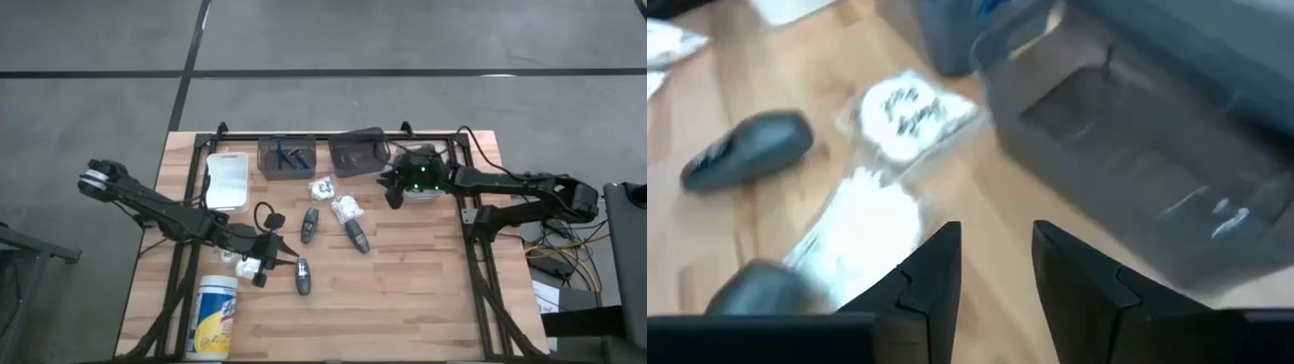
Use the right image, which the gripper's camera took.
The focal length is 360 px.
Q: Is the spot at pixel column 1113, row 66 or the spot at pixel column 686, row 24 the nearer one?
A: The spot at pixel column 1113, row 66
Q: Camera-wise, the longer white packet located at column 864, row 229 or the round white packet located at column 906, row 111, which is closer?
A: The longer white packet
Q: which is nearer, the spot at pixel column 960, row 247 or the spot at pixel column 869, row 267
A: The spot at pixel column 960, row 247
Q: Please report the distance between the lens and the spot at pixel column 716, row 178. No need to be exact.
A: 27 centimetres
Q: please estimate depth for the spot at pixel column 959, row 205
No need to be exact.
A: 26 centimetres
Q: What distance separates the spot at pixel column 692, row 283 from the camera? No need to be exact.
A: 25 centimetres
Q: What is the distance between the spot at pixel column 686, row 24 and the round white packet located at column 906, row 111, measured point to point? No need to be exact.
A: 40 centimetres
